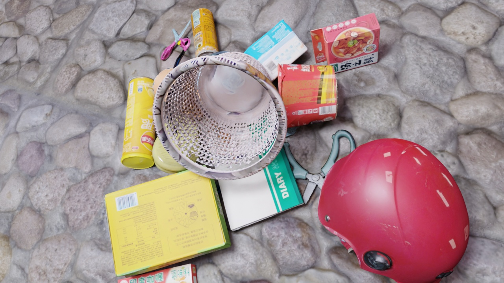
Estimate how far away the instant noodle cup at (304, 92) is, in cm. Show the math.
Edges: (302, 64), (302, 125)
True size across the view ≈ 12.2 cm
Apparent size = 125 - 64 = 61 px
Focal length ≈ 360 px
Distance = focal length * true size / apparent size = 360 * 12.2 / 61 = 72.0 cm
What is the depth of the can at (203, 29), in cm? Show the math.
Edges: (200, 8), (207, 54)
True size across the view ≈ 11.8 cm
Apparent size = sqrt((207 - 200)^2 + (54 - 8)^2) = 47 px
Distance = focal length * true size / apparent size = 360 * 11.8 / 47 = 90.4 cm
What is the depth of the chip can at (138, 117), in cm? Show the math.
Edges: (142, 76), (136, 169)
True size across the view ≈ 21.5 cm
Apparent size = sqrt((142 - 136)^2 + (169 - 76)^2) = 93 px
Distance = focal length * true size / apparent size = 360 * 21.5 / 93 = 83.2 cm
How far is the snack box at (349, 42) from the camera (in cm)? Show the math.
Edges: (313, 52), (379, 35)
True size across the view ≈ 14.1 cm
Apparent size = sqrt((379 - 313)^2 + (52 - 35)^2) = 68 px
Distance = focal length * true size / apparent size = 360 * 14.1 / 68 = 74.6 cm
